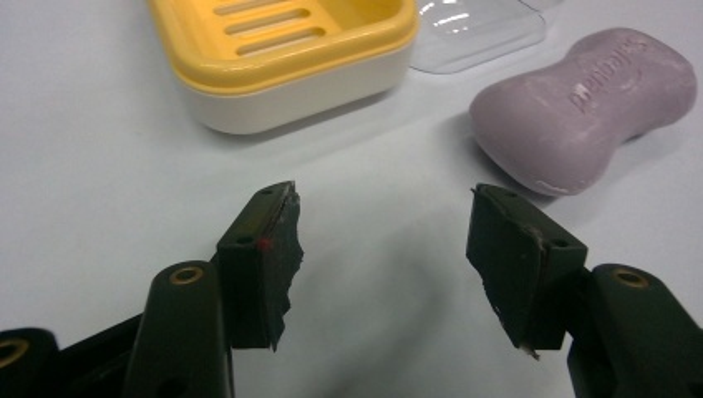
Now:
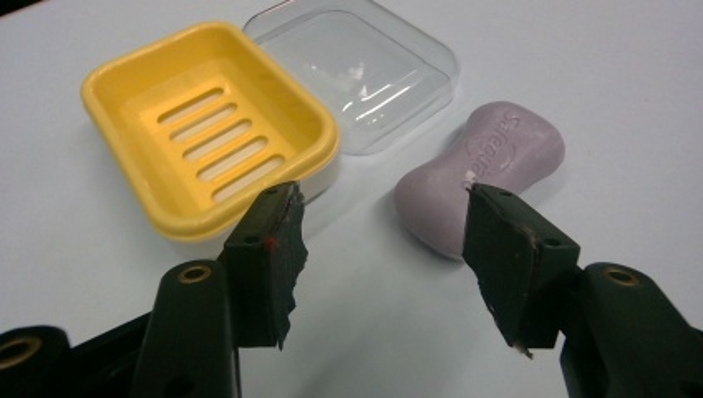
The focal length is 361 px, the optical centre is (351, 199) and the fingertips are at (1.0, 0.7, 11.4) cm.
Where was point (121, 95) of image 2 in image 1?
out of view
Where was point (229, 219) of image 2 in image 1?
[260, 81]
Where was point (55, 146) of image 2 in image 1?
out of view
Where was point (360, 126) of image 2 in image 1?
[437, 34]
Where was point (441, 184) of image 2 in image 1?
[542, 91]
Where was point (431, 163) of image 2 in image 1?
[529, 71]
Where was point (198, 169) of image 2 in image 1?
[227, 25]
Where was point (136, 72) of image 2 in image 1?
out of view
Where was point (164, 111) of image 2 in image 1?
out of view
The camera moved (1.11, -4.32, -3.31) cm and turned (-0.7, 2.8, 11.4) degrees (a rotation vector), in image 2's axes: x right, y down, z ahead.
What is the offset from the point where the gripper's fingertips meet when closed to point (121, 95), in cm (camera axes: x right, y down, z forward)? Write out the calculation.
Match in image 1: out of view, so can't triangulate
Depth by eye: about 20.2 cm
Right of the camera: about -13.0 cm
Down from the camera: about -5.9 cm
Offset = (right, down, depth) - fingertips = (-13.0, -5.9, 20.2) - (1.0, 0.7, 11.4) = (-14.0, -6.6, 8.8) cm
Would closing now pinch that exact spot? no
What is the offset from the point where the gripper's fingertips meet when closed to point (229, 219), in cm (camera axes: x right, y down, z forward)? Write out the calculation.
Match in image 1: (260, 81)
Lens distortion: small
Corrected for the turn = (260, 81) rotated by (0.7, -2.8, -11.4) degrees = (218, 97)
Parallax in y = 97 - 219 = -122 px
Pixels from centre = 97 - 199 = -102 px
Depth = (focal length * move down - pixels from centre * move ahead) / parallax = (361 * (-4.32) - (-102) * (-3.31)) / (-122) = (-1559.52 - 337.62) / (-122) = -1897.14 / (-122) = 15.6 cm
Right of the camera = (x - centre x) * depth / focal length = (229 - 351) * 15.6 / 361 = -5.3 cm
Down from the camera = (y - centre y) * depth / focal length = (219 - 199) * 15.6 / 361 = 0.9 cm
Offset = (right, down, depth) - fingertips = (-5.3, 0.9, 15.6) - (1.0, 0.7, 11.4) = (-6.3, 0.2, 4.2) cm
Would closing now pinch that exact spot? no
